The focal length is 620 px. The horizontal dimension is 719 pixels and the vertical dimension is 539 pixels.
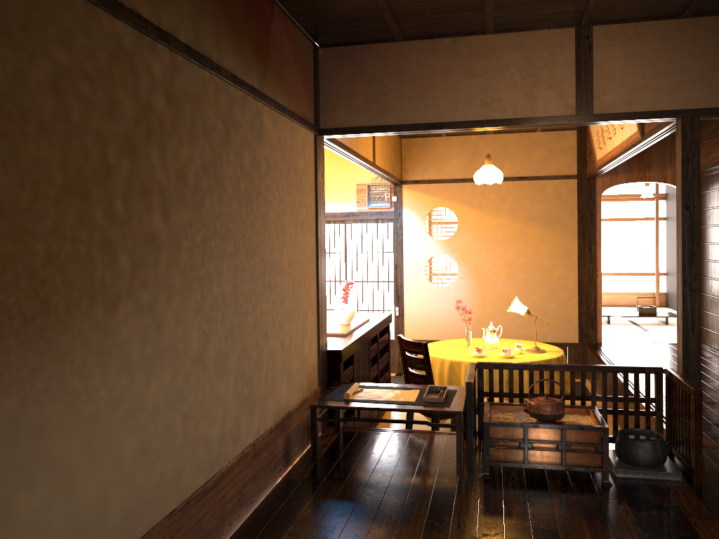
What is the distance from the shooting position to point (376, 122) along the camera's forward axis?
4134 millimetres

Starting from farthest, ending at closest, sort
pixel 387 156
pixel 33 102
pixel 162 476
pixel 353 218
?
1. pixel 353 218
2. pixel 387 156
3. pixel 162 476
4. pixel 33 102

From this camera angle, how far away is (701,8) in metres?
3.61

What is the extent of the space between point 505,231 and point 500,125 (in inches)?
155

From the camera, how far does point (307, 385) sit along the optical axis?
3.93 metres

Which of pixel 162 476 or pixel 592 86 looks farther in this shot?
pixel 592 86

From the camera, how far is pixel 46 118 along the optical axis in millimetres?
1649

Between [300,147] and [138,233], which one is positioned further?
[300,147]

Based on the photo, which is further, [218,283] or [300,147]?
[300,147]

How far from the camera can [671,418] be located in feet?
12.0

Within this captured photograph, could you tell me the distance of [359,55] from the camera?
163 inches

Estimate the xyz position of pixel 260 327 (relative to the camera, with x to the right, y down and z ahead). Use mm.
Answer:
(-501, 383, 3138)

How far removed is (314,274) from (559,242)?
448 centimetres

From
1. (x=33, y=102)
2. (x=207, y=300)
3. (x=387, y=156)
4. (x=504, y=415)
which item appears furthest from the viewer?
(x=387, y=156)

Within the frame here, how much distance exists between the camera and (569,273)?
760 cm

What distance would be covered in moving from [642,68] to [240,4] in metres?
2.43

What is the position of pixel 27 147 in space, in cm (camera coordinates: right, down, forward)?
(-84, -26, 158)

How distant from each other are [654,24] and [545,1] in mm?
812

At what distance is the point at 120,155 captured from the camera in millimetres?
1974

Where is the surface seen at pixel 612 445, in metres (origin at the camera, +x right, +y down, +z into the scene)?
(1.57, 1.20, 3.85)

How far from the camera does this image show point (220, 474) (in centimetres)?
264

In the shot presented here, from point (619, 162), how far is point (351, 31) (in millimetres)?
3288

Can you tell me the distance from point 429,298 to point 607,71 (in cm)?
453
